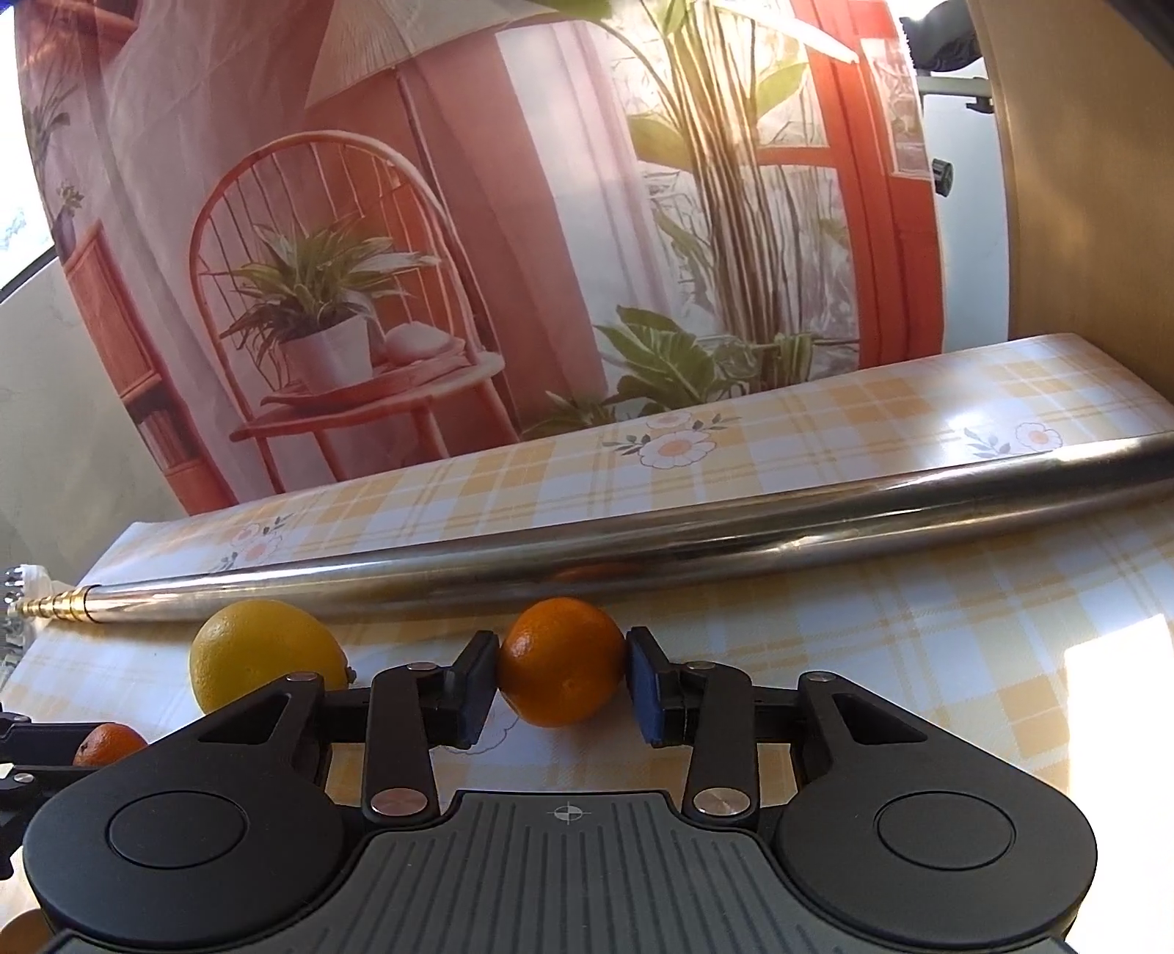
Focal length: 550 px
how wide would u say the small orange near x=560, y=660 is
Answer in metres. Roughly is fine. To grasp the small orange near x=560, y=660, the gripper must open about 0.03 metres.
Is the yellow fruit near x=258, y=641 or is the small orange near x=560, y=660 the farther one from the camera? Checking the yellow fruit near x=258, y=641 against the small orange near x=560, y=660, the farther from the camera turns out to be the yellow fruit.
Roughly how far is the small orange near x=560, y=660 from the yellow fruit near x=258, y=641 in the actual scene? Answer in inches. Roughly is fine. In the real scene, the small orange near x=560, y=660 and the yellow fruit near x=258, y=641 are separated by 4 inches, point to point.
